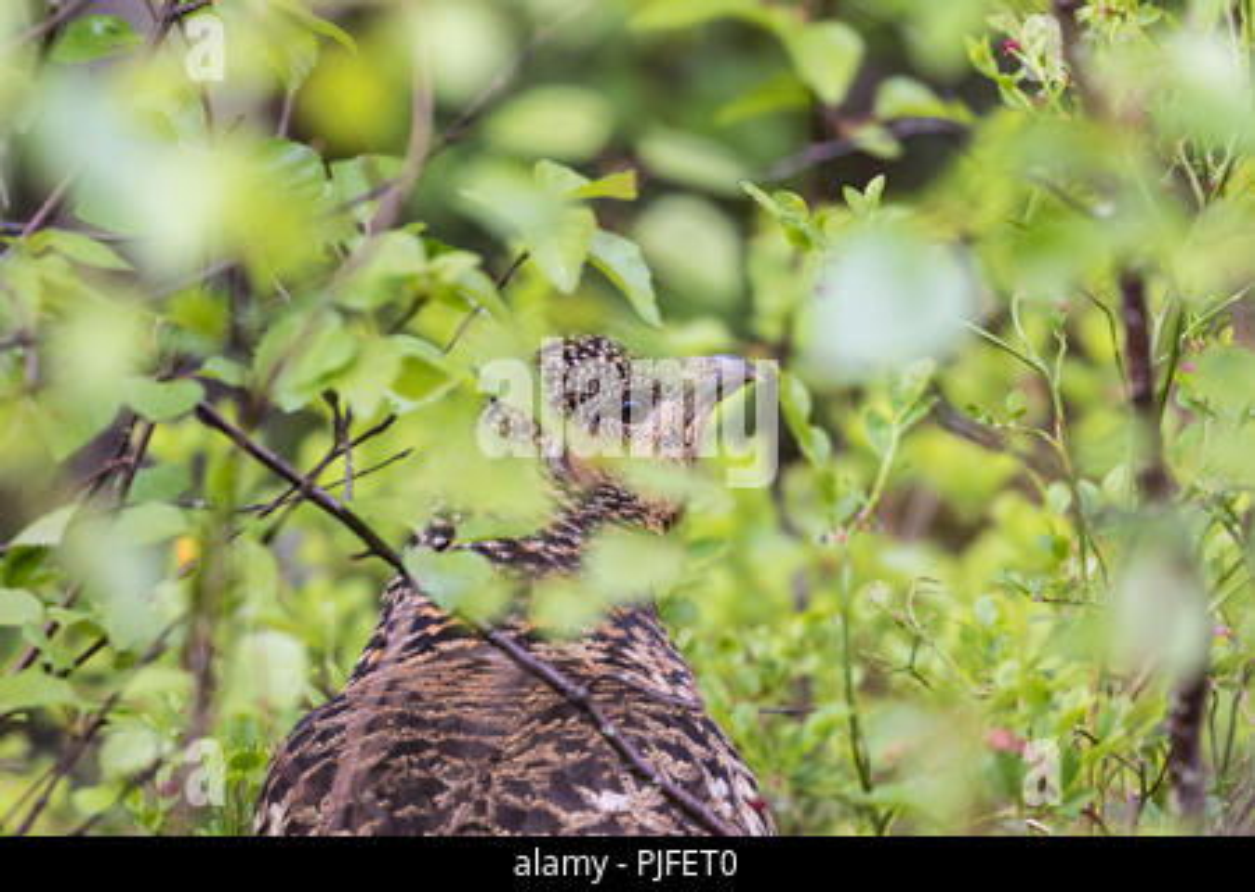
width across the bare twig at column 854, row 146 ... 6 mm
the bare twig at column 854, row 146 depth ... 906 mm
